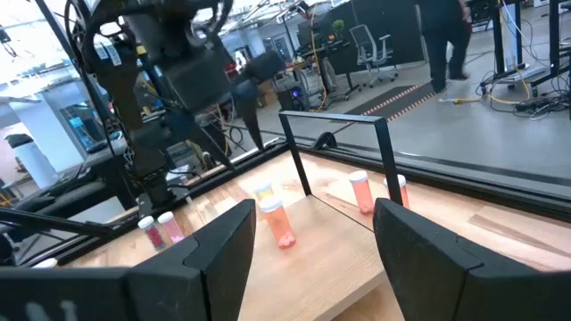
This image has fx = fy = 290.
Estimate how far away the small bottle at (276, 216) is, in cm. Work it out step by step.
True size ≈ 6.8 cm
Opposite edges: (268, 197), (290, 246)
Apparent size = √((290 - 268)² + (246 - 197)²) = 54 px
Depth = focal length · true size / apparent size = 290 · 6.8 / 54 = 36.5 cm
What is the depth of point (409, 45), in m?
4.244
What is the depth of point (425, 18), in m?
2.679
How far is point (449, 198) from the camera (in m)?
0.433
